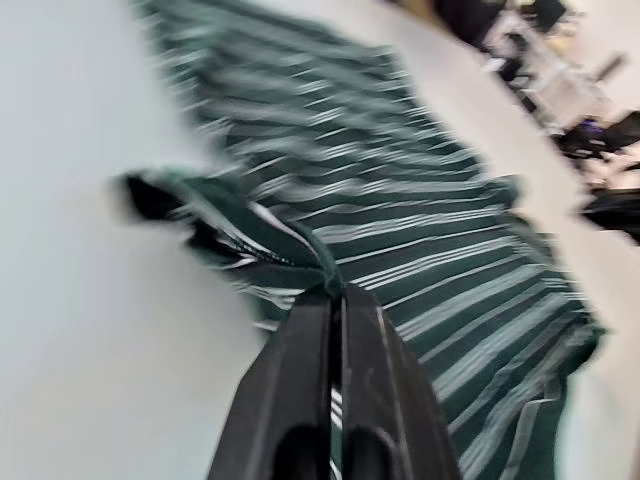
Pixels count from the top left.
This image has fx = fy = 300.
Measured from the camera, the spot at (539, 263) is 31.1 centimetres away.
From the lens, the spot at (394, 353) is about 6.4 centimetres away.
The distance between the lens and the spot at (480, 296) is 22.8 centimetres.
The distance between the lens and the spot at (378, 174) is 24.4 centimetres.
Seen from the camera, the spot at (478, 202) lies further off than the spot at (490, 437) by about 15.1 centimetres.
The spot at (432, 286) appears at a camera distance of 20.6 centimetres.
